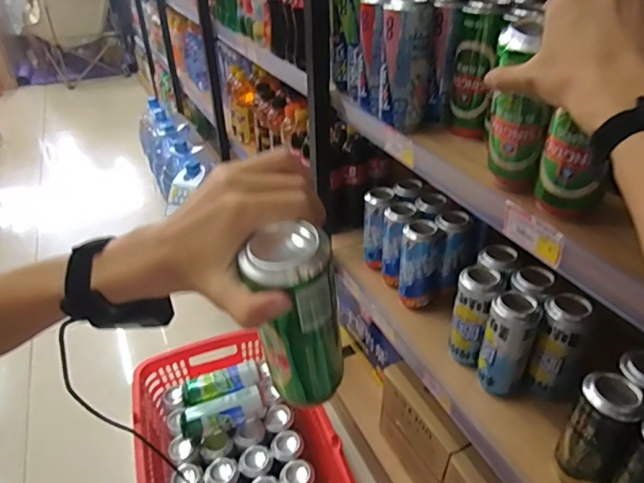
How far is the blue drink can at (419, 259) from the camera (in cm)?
83.9
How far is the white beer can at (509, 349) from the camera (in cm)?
68.7
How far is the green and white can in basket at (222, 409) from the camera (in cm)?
96.7
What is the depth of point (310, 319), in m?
0.338
